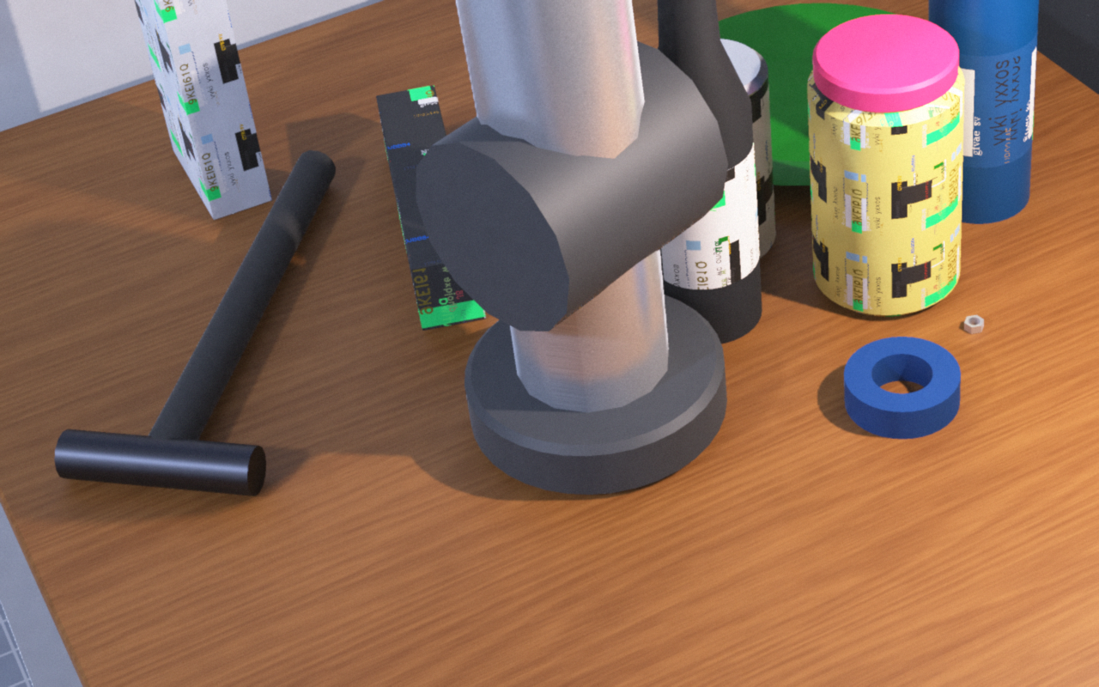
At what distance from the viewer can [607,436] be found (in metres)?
1.100

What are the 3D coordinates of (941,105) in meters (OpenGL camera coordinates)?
(0.203, 0.124, -1.122)

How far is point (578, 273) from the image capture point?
3.334 feet

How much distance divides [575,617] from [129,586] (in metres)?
0.232

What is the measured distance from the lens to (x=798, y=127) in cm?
134.8

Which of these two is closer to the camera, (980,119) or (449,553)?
(449,553)

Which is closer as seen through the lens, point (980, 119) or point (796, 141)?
point (980, 119)

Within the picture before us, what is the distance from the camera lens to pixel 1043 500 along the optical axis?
1083 mm

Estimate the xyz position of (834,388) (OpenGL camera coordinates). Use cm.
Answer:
(15.3, -2.4, -116.3)

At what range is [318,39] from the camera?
4.907 ft

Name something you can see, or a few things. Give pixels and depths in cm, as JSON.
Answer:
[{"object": "nut", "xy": [974, 324], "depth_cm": 119.2}]

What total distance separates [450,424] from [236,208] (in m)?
0.256

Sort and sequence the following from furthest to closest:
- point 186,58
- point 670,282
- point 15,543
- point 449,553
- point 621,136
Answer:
point 15,543
point 186,58
point 670,282
point 449,553
point 621,136

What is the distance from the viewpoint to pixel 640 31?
4.793ft

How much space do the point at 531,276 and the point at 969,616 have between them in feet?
0.867

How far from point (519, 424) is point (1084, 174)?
40.2cm

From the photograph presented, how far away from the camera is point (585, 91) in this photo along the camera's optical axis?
39.29 inches

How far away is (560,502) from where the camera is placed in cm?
111.7
